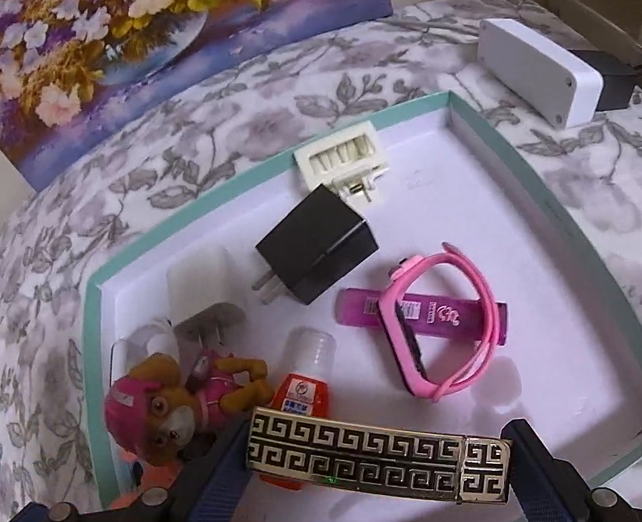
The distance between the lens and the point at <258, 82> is 34 centimetres.
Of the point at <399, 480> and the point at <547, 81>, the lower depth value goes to the point at <399, 480>.
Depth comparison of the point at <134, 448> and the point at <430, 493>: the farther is the point at <134, 448>.
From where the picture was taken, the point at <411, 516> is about 13 centimetres away.
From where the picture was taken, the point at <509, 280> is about 17 centimetres away.
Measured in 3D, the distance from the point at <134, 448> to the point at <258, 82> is 34 centimetres.
